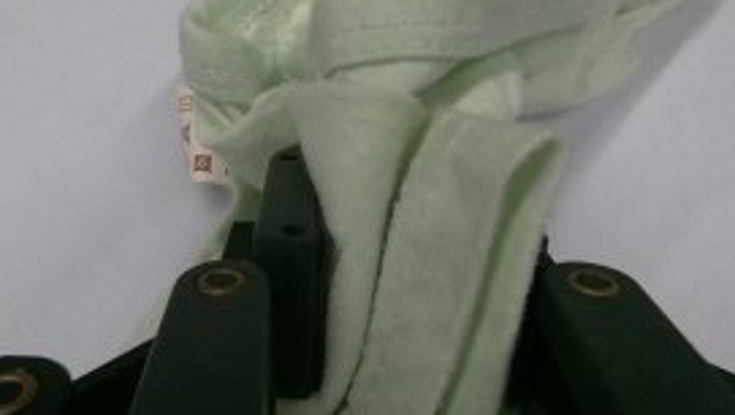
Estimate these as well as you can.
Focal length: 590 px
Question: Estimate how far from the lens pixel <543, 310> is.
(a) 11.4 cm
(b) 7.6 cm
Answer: (b)

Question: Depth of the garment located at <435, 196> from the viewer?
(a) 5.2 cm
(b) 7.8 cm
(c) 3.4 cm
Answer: (b)

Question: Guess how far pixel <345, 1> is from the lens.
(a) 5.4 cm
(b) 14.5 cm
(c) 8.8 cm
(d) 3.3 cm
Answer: (c)

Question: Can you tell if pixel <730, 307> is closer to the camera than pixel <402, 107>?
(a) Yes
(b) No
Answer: (b)

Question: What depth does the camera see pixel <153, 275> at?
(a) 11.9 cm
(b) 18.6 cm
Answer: (a)

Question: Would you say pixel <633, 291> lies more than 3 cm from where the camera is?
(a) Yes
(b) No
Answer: (a)

